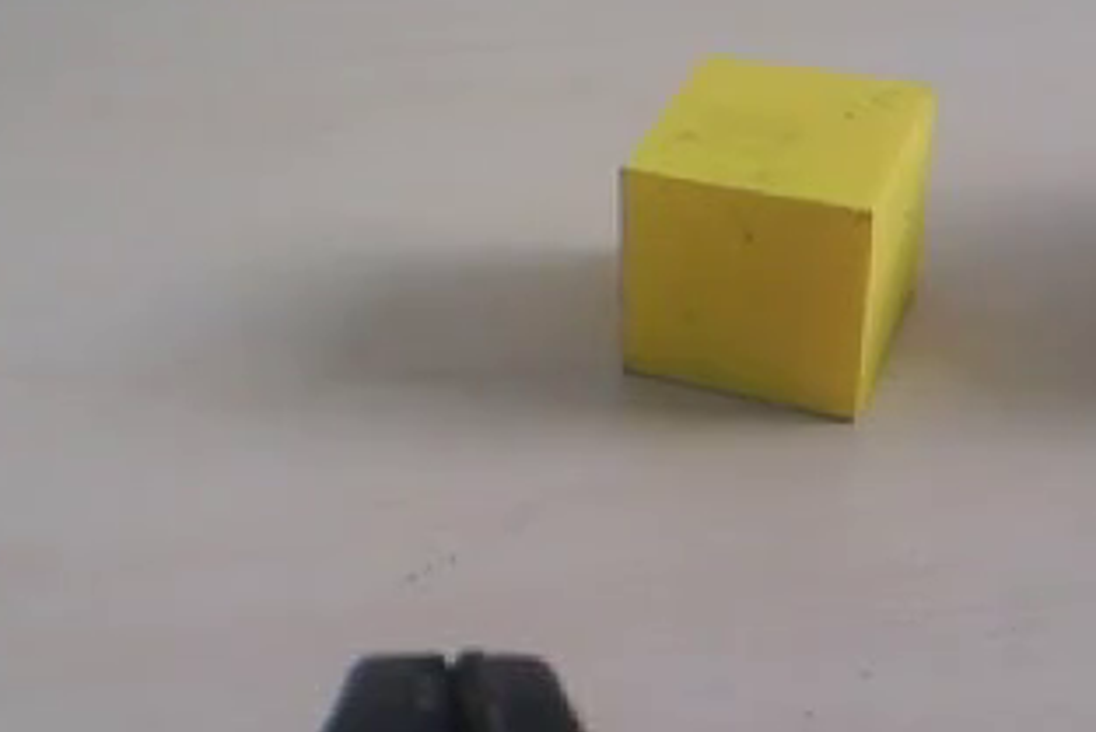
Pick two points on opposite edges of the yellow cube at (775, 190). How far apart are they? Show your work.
Actual span: about 8.2 cm
Endpoints: (750, 399), (790, 68)
Apparent span = sqrt((790 - 750)^2 + (399 - 68)^2) = 333 px
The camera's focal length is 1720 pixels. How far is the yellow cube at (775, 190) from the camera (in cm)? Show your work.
Depth = focal length * actual span / apparent span = 1720 * 8.2 / 333 = 42.4 cm
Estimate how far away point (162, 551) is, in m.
0.39
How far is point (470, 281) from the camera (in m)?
0.47
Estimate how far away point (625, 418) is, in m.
0.42
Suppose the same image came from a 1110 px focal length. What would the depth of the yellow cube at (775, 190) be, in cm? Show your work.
Depth = focal length * actual span / apparent span = 1110 * 8.2 / 333 = 27.3 cm
